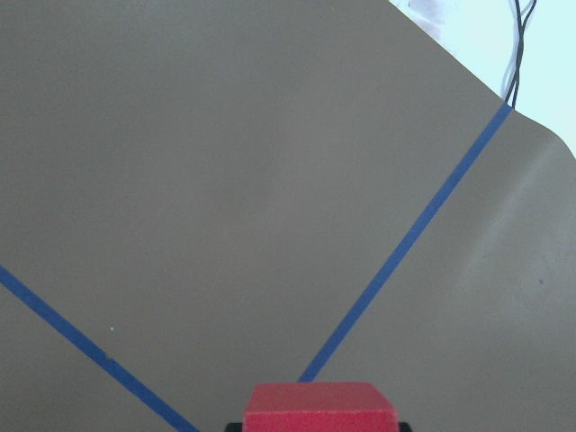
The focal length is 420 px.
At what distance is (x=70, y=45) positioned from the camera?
35.7cm

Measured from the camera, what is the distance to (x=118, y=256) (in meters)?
0.341

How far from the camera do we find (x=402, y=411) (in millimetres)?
352

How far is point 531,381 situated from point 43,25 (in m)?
0.527

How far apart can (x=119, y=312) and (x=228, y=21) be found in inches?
10.68

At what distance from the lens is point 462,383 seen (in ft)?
1.187

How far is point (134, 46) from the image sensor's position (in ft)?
1.198

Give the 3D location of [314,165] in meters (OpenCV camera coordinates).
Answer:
(0.024, -0.047, 0.372)

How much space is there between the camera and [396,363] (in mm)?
357

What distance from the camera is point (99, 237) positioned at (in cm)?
34.1

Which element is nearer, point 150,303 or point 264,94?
point 150,303

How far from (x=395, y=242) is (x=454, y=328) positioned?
0.299ft

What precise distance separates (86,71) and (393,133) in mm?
275

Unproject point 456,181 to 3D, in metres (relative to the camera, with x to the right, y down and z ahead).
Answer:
(0.156, -0.034, 0.385)

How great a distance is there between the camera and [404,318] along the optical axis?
0.363m

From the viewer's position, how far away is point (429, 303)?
368 mm

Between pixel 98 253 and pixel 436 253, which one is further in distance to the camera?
pixel 436 253

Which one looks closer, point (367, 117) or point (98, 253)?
point (98, 253)

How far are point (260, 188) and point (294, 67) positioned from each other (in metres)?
0.118

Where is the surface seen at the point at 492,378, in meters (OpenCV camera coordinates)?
(0.180, 0.141, 0.366)

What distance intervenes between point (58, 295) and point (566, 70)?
0.556 m
